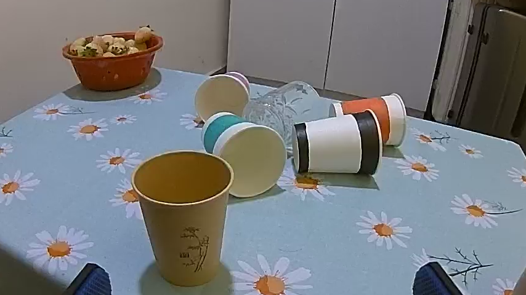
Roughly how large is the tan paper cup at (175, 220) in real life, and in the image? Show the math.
True size ≈ 10.0 cm
Edge pixels: (166, 280), (186, 151)
Size in pixels = √((186 − 166)² + (280 − 151)²) = 131 px
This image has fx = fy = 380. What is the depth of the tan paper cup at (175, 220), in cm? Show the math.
Depth = focal length × true size ÷ size in pixels = 380 × 10.0 ÷ 131 = 29.0 cm
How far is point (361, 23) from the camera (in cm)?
157.4
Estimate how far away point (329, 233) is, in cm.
34.5
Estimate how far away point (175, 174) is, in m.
0.283
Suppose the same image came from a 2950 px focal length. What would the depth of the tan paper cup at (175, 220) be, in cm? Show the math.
Depth = focal length × true size ÷ size in pixels = 2950 × 10.0 ÷ 131 = 225.2 cm
